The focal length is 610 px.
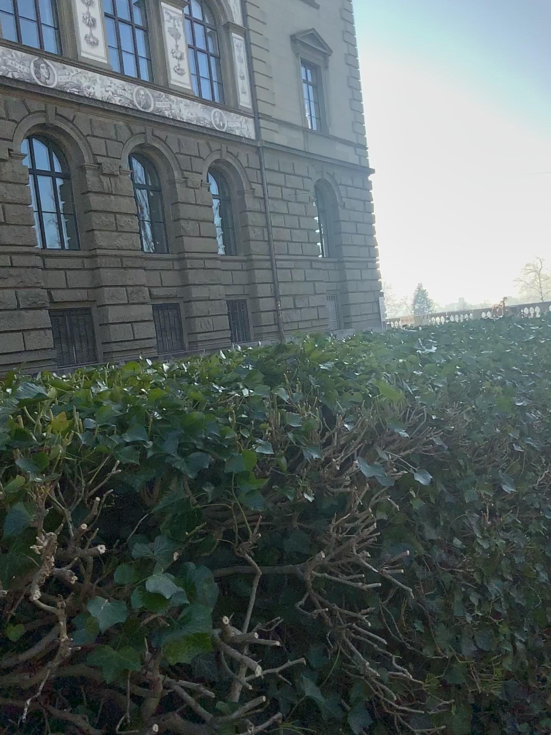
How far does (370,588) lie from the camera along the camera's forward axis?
1.39 meters

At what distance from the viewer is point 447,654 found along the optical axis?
1564mm

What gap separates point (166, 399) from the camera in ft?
3.74

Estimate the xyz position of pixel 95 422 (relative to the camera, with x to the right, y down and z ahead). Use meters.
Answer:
(-0.29, 0.10, 1.00)

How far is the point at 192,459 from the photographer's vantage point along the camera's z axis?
1.02m

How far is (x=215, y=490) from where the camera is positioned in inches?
42.1

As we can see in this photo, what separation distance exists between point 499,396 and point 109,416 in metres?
1.49

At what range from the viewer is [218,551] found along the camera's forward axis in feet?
4.15

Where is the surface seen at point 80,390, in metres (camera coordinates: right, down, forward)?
(-0.35, 0.06, 1.10)

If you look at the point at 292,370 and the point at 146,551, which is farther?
the point at 292,370

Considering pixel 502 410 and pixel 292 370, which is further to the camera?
pixel 502 410

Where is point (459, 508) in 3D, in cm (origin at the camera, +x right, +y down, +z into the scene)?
(52, 42, 172)

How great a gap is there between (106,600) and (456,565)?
1087 millimetres

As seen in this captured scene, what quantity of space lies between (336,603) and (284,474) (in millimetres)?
382

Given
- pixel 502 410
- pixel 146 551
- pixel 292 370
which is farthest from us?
pixel 502 410

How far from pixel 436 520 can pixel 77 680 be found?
1017 millimetres

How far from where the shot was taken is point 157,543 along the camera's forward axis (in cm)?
90

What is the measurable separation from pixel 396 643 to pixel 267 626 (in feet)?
1.18

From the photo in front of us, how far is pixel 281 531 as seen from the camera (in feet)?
4.67

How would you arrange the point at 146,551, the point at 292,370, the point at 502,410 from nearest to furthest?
the point at 146,551 → the point at 292,370 → the point at 502,410

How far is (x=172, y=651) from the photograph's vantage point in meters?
0.83

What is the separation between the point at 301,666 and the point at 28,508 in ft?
2.34
